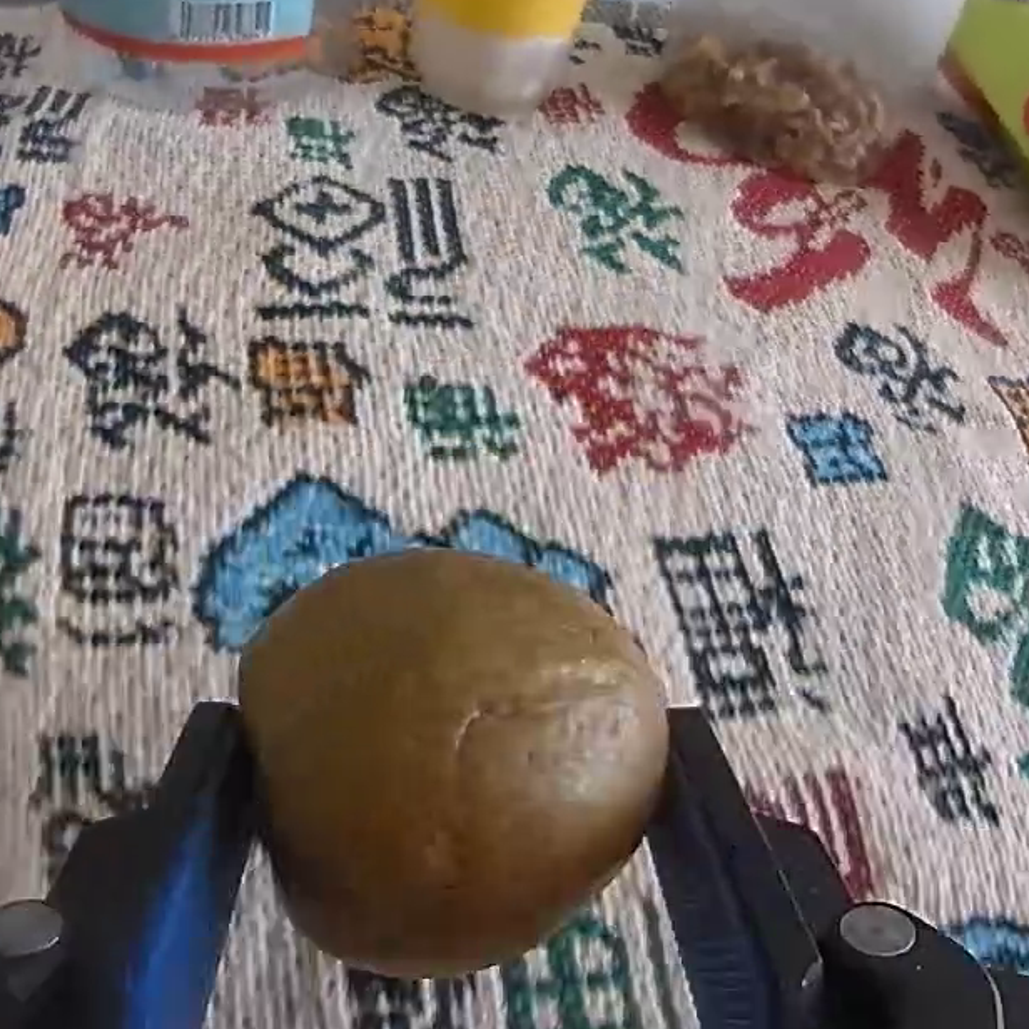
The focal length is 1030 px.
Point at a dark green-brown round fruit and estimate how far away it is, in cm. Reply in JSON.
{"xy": [460, 735], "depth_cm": 9.3}
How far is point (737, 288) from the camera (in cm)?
24.2
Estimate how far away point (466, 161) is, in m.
0.26
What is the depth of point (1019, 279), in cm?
27.5
